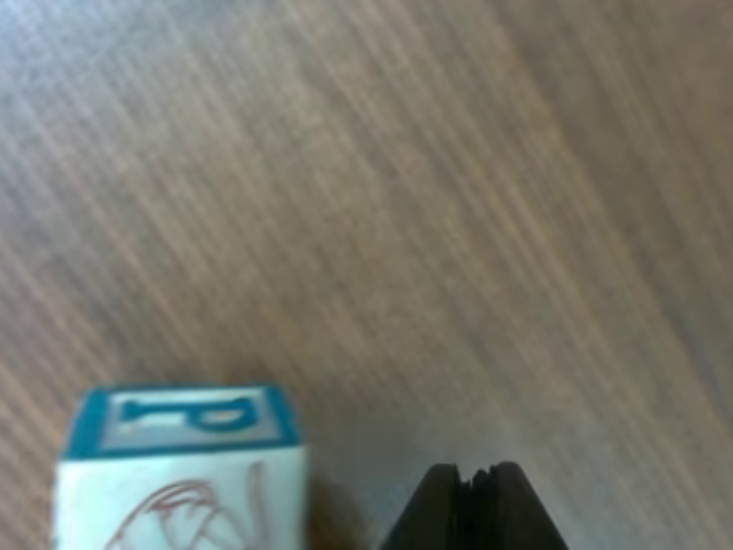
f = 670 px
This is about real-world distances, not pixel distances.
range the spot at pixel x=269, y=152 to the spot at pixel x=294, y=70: 1.4 cm
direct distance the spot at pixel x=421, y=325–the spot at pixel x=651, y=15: 7.8 cm
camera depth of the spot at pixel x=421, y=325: 12.5 cm
